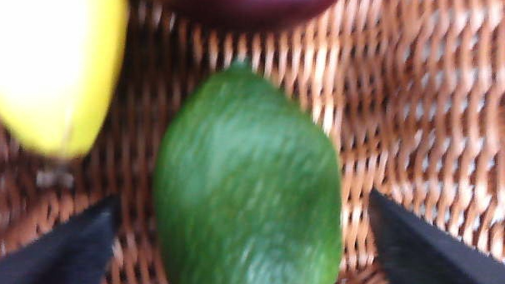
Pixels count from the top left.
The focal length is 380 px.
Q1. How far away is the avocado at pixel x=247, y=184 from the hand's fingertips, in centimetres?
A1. 3.0 cm

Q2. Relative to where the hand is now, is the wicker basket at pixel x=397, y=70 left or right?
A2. right

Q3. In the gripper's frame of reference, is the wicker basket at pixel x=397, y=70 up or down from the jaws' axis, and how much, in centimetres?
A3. up: 3.5 cm

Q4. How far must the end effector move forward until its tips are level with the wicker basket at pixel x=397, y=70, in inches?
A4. 1.4 in

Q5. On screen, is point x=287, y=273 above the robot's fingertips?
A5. no

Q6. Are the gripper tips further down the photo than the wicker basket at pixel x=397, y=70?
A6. yes

